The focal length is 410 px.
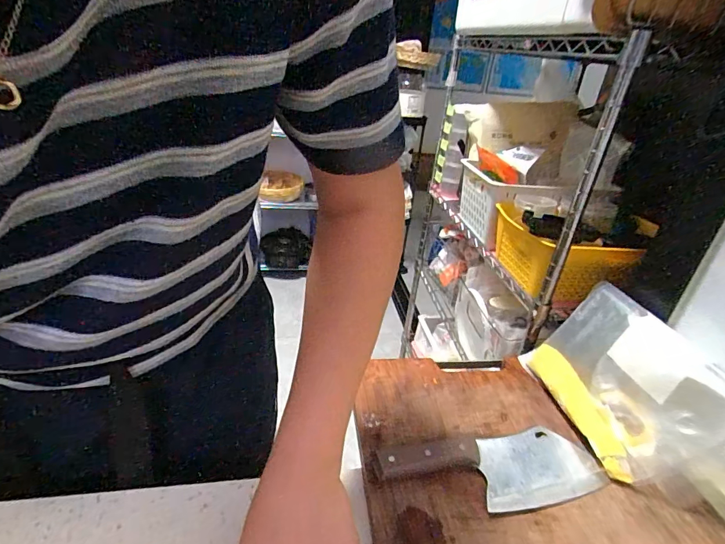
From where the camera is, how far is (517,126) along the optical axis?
97.5 centimetres

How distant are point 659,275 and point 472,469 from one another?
13.72 inches

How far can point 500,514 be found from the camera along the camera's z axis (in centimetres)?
38.7

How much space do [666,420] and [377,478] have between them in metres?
0.30

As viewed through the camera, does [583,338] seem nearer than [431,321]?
Yes

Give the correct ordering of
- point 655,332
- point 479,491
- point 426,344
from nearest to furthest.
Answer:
point 479,491
point 655,332
point 426,344

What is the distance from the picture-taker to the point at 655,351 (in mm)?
464

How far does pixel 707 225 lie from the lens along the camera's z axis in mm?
457

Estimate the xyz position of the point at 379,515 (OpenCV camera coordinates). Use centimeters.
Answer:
(1.6, 22.5, 37.9)

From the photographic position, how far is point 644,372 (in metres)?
0.47

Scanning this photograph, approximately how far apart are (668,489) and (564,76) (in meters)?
0.89

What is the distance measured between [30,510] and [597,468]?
1.827 feet

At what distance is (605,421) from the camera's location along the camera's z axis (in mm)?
476

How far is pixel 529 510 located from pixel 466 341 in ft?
1.53

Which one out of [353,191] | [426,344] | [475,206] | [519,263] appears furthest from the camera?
[426,344]

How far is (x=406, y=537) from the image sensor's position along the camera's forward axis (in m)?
0.36

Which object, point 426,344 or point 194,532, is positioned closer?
point 194,532

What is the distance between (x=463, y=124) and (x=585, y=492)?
75.5 cm

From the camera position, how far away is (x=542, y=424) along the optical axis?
1.591ft

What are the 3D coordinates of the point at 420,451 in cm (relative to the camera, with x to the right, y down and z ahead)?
(6.2, 19.2, 43.8)

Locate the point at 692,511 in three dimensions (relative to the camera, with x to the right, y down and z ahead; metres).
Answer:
(0.327, 0.237, 0.406)

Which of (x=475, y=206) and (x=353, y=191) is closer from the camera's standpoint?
(x=353, y=191)

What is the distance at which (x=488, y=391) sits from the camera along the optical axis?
52.9 cm
